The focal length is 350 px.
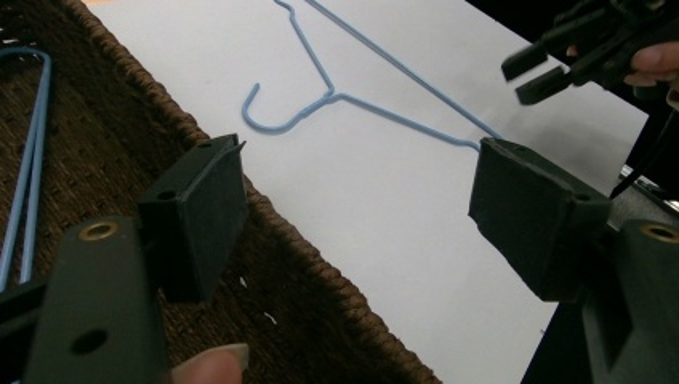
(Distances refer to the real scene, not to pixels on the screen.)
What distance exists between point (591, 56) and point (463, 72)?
0.510ft

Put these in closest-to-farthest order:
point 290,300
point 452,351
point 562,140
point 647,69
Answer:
1. point 290,300
2. point 452,351
3. point 647,69
4. point 562,140

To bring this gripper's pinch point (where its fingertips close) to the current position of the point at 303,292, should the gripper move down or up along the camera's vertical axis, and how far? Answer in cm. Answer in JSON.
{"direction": "down", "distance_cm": 4.4}

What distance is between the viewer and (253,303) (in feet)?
0.694

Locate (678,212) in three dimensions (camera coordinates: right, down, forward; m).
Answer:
(1.220, 0.072, 1.244)

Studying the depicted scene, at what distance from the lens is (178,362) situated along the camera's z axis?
0.628 ft

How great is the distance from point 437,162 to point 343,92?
4.74 inches

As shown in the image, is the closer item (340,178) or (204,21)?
(340,178)

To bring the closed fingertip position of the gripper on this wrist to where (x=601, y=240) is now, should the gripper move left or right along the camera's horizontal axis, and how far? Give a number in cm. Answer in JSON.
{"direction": "right", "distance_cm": 5.3}

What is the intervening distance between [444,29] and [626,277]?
490mm

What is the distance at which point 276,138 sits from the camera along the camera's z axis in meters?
0.305

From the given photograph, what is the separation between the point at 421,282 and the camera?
260mm

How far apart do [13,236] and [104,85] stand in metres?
0.104

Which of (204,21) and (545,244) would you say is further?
(204,21)

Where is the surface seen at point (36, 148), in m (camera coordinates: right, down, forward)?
(-0.209, -0.030, 0.238)

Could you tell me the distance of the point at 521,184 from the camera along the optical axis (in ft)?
0.293

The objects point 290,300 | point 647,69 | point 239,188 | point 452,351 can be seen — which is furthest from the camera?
point 647,69

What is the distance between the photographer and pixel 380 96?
369 millimetres

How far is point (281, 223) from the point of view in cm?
12.6

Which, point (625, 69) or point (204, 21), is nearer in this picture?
point (625, 69)

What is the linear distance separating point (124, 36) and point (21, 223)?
20.6cm

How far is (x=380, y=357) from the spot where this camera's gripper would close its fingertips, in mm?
59

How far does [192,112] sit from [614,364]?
1.022 feet

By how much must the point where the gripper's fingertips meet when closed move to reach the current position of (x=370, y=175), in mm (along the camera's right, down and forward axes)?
(23, -10, 199)

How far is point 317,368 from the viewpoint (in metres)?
0.180

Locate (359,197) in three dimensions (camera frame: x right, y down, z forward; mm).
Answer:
(17, 5, 290)

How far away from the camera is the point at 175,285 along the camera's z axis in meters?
0.081
